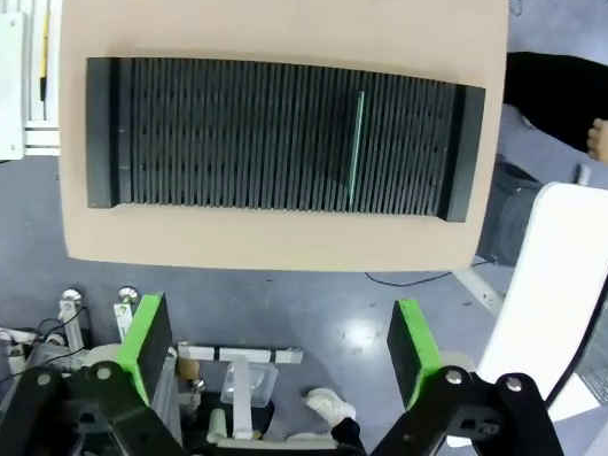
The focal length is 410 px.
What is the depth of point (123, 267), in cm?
149.7
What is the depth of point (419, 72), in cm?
49.6
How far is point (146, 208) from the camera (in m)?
0.513
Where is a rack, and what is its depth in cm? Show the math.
Position in the image: (228, 134)
Opposite edges: (280, 209), (286, 64)
Size in the image = √((286 - 280)² + (209 - 64)²) = 145 px
True size ≈ 17.6 cm
Distance from the camera = focal length × true size / size in the image = 410 × 17.6 / 145 = 49.8 cm
